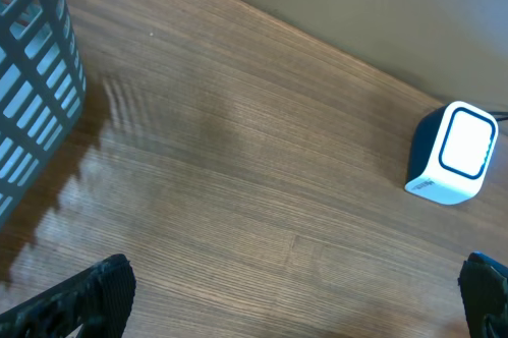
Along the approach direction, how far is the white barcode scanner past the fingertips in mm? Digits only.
318

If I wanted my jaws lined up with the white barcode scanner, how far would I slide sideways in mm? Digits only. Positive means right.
199

